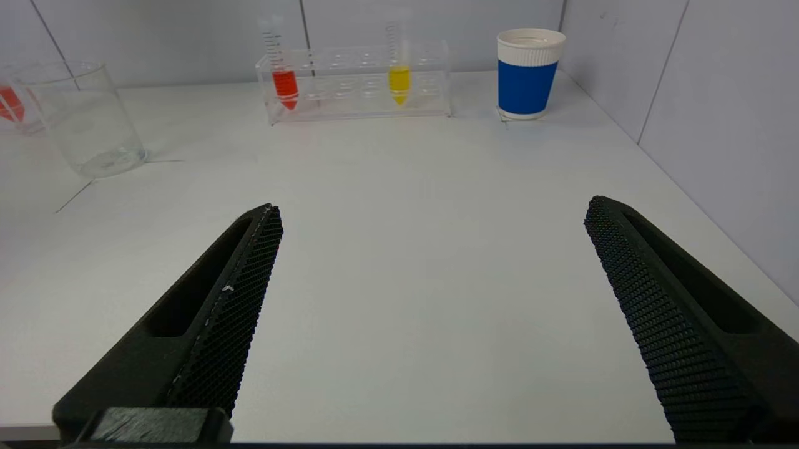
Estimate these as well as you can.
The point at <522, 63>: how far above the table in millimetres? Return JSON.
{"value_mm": 71}
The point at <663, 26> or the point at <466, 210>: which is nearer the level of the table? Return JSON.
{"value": "point at <466, 210>"}
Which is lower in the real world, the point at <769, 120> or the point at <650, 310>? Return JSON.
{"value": "point at <769, 120>"}
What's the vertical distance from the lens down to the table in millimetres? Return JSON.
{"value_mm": 215}
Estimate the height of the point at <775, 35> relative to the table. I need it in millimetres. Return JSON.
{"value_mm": 134}
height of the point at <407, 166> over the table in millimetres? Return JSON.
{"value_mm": 0}
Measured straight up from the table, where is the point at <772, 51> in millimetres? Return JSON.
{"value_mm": 125}
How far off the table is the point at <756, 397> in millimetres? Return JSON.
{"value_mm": 152}
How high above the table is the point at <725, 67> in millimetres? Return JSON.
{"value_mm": 105}
